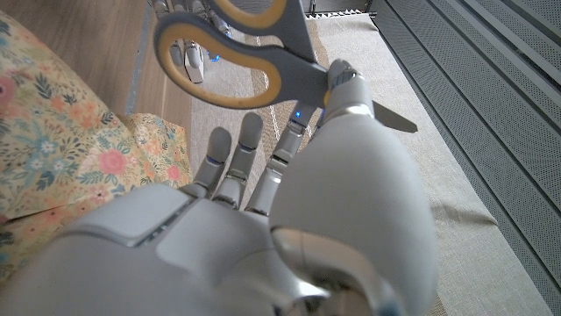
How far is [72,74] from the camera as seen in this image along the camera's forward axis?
0.533 ft

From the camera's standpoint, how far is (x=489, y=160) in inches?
44.84

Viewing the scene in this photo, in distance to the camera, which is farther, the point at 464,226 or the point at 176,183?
the point at 464,226

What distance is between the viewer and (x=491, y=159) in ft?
3.709

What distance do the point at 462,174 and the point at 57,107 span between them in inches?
33.99

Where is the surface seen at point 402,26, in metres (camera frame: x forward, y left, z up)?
(1.613, -0.982, 1.054)

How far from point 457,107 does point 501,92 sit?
0.683ft

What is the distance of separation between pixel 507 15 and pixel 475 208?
111.0 centimetres

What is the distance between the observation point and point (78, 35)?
9.99 inches

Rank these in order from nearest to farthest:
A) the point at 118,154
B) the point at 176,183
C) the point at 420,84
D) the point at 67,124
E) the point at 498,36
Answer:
the point at 67,124 → the point at 118,154 → the point at 176,183 → the point at 498,36 → the point at 420,84

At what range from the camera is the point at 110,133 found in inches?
7.46

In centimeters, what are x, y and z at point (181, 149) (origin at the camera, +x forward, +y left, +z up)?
(36.6, 19.2, 2.6)

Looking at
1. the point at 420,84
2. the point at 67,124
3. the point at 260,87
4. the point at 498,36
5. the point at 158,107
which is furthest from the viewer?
the point at 420,84

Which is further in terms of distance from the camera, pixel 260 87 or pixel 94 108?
pixel 260 87

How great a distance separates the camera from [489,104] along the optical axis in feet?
3.671

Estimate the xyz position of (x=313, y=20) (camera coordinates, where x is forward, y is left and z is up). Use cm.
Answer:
(90.6, -13.6, 61.8)

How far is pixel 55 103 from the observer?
0.146 m

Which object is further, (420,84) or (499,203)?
(420,84)

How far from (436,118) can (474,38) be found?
1.483 ft

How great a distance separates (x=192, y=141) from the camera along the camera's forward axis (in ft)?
2.062

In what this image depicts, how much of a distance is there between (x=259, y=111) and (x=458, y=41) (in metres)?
1.416

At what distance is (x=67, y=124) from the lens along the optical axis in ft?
0.509

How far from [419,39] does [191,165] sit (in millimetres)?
1817
